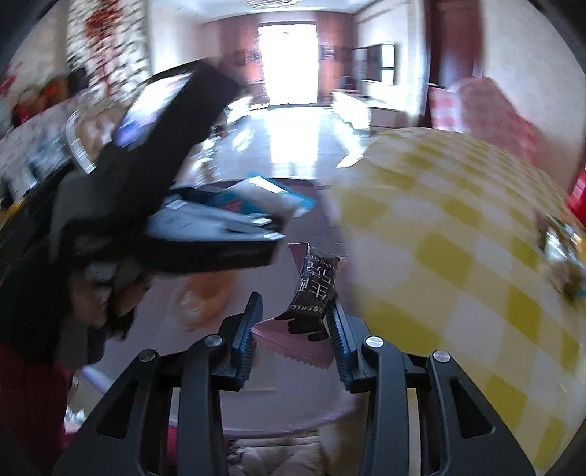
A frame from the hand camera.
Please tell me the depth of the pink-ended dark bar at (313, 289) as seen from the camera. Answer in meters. 0.110
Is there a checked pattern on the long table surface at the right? Yes, there is.
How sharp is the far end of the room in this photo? The far end of the room is blurry and out of focus.
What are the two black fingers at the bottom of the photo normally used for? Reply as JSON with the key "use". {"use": "gripping and holding objects"}
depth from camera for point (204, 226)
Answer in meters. 0.111
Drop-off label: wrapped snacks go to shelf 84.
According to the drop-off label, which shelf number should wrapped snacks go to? Wrapped snacks should go to shelf 84.
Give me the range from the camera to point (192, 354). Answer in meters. 0.069
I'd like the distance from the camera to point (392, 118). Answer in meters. 2.555
